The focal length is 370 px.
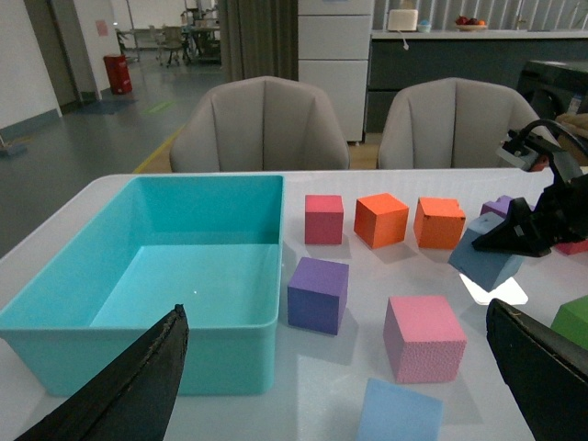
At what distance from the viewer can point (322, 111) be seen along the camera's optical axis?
973 mm

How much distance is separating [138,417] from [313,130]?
0.948m

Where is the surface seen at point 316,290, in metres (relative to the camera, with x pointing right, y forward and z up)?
(0.024, 0.393, -0.069)

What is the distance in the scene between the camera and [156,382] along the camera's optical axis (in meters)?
0.082

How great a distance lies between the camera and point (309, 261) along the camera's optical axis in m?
0.436

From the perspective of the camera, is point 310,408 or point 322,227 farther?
point 322,227

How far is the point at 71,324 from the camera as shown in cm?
40.0

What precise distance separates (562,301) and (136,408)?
548 millimetres

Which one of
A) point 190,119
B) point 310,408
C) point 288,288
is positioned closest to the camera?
point 310,408

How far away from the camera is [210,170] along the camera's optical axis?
1024 millimetres

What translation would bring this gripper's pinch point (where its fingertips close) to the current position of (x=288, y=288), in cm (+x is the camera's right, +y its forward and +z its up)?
(-1.4, 29.9, -4.7)

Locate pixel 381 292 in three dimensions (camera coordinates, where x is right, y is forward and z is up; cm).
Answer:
(11.7, 48.9, -8.9)

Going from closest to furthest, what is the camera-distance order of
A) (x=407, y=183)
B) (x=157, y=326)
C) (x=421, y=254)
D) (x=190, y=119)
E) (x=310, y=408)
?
(x=157, y=326)
(x=310, y=408)
(x=421, y=254)
(x=407, y=183)
(x=190, y=119)

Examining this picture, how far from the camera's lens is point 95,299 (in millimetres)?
448

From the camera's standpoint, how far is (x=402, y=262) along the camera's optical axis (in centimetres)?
54.6

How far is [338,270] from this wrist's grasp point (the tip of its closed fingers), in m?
0.325

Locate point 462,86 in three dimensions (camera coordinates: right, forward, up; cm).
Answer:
(47.8, 103.2, 39.4)

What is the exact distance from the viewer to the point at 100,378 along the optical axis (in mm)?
73

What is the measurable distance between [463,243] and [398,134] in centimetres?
59.0

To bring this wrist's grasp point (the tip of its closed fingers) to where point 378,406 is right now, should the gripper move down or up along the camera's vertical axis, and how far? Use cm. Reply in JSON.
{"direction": "down", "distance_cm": 11.7}

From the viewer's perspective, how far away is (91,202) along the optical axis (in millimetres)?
722

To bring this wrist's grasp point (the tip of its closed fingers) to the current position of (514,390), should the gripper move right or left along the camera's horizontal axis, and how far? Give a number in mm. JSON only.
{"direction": "right", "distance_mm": 45}

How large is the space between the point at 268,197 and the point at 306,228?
0.078 m

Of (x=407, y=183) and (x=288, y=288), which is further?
(x=407, y=183)

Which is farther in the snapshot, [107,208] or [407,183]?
[407,183]

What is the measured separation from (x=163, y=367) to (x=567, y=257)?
25.37 inches

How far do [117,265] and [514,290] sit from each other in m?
0.540
